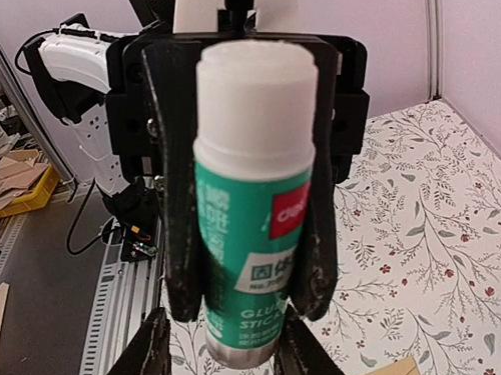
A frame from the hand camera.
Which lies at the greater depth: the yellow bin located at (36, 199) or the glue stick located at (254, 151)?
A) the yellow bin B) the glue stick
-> A)
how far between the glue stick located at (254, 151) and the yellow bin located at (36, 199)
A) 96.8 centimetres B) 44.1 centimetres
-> A)
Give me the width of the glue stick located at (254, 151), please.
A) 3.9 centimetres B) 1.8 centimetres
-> B)
